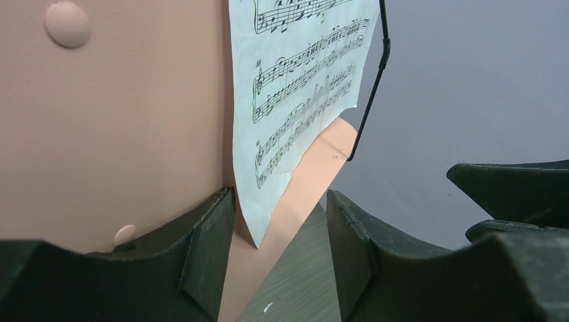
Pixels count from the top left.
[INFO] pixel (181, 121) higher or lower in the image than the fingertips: higher
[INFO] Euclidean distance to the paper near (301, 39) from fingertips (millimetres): 81
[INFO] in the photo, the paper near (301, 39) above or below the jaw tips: above
